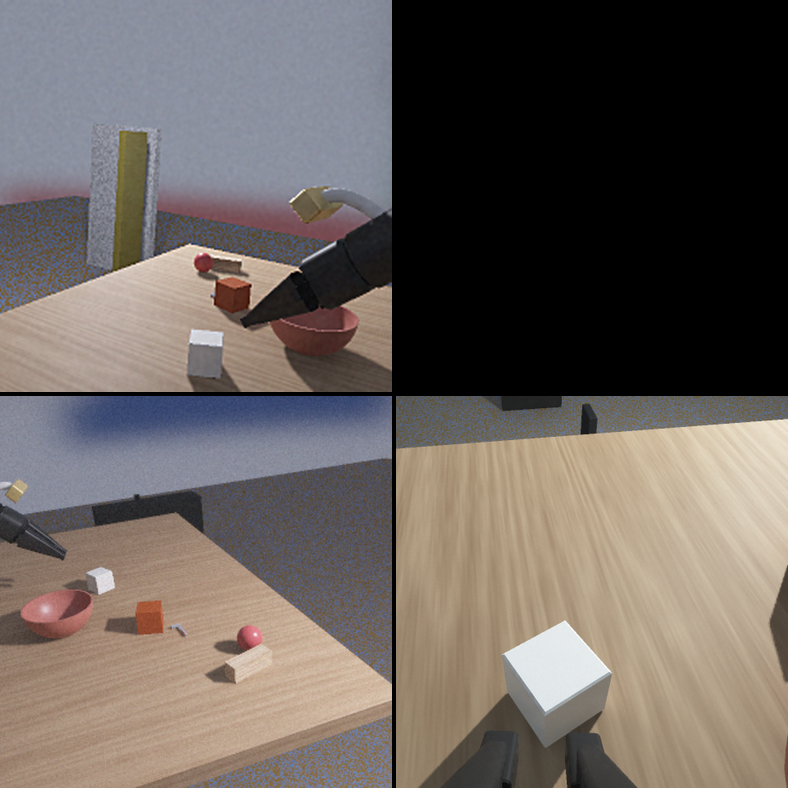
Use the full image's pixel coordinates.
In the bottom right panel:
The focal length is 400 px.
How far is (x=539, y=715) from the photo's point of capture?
0.189m

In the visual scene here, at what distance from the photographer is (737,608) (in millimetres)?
289

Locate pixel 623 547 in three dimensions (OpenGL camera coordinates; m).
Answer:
(0.024, 0.035, -0.324)

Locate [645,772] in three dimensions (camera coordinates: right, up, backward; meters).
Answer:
(0.026, -0.091, -0.207)

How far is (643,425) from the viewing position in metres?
2.323

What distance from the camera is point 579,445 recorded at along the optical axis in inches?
17.00

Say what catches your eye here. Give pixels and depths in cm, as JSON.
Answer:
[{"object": "cube", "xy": [556, 682], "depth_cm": 19.2}]

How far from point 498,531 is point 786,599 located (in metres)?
0.221

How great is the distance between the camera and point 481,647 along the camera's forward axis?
0.248m

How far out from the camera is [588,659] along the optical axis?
0.203m

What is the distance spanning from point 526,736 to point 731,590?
0.583 feet

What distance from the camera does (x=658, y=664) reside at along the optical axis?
9.93 inches

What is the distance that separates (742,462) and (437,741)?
385 millimetres

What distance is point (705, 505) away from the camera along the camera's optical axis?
0.371 meters

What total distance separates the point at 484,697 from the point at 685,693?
4.57 inches
